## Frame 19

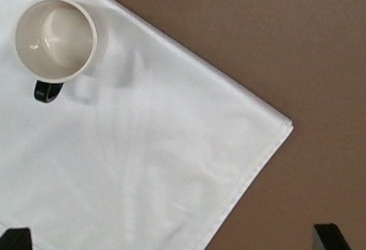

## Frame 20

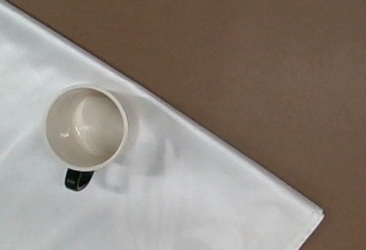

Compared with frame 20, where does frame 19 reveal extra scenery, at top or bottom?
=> bottom
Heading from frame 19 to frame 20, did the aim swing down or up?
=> up
